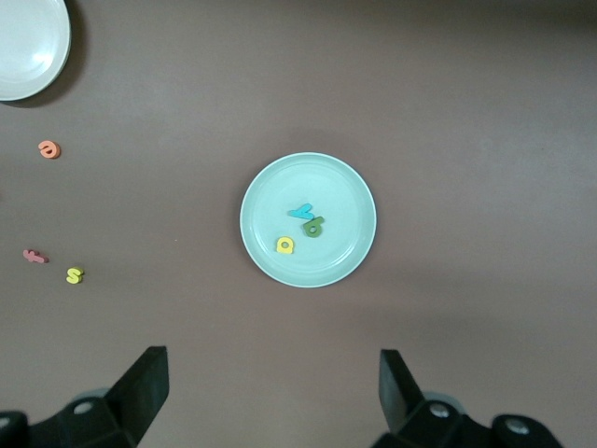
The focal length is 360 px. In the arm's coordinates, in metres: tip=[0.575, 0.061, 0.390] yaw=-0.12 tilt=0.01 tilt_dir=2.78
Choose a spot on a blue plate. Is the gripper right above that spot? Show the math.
Blue plate: pixel (299, 181)
Going straight down, the gripper lands at: (294, 236)
Error right in the image ≈ 0.009 m
Error up in the image ≈ 0.082 m
Image right, in the arm's axes = (cos(yaw), sin(yaw)) = (cos(-0.12), sin(-0.12)) = (0.993, -0.120)
Image up, in the arm's axes = (-sin(yaw), cos(yaw)) = (0.120, 0.993)
Move = error right × image right + error up × image up = 0.009 × (0.993, -0.120) + 0.082 × (0.120, 0.993) = (0.019, 0.080) m
Target = tip + move = (0.575, 0.061) + (0.019, 0.080) = (0.594, 0.141) m
Distance to move = √(0.019² + 0.080²) = 0.082 m
Lined up (within 0.02 m)? 0.082 ≥ 0.02, so no
